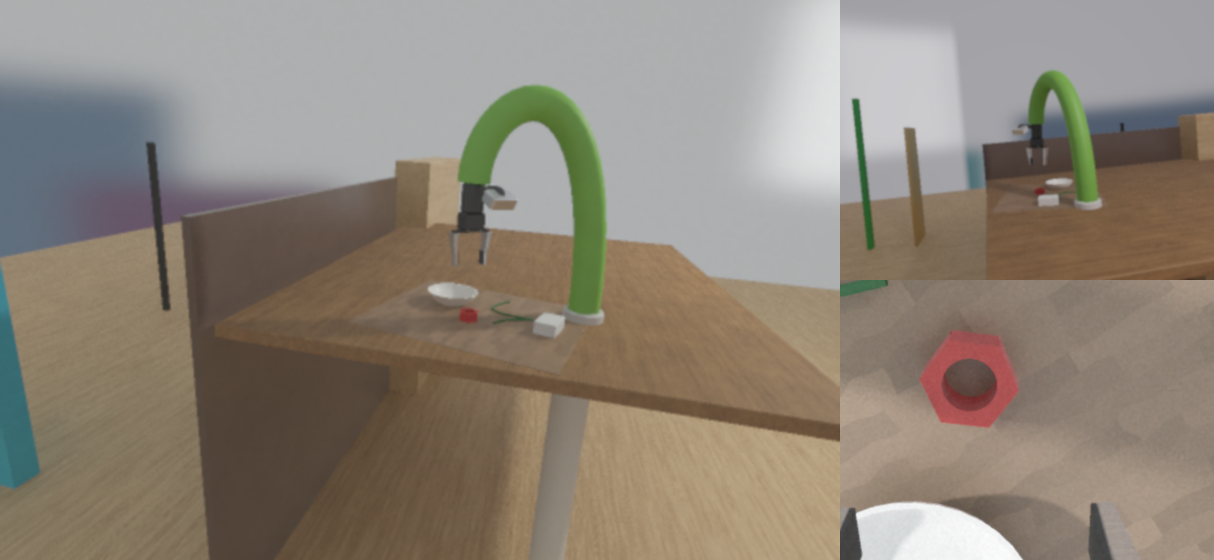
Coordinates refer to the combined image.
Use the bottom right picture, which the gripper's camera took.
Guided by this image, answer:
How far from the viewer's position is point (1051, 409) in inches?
11.01

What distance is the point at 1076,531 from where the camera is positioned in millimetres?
306

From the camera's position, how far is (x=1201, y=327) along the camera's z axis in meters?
0.268

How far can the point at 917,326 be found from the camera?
0.261 meters

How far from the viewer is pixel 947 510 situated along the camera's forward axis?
26.2 cm

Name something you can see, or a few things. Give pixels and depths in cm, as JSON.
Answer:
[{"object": "nut", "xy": [959, 403], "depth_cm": 26.2}]

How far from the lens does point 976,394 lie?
0.274 m
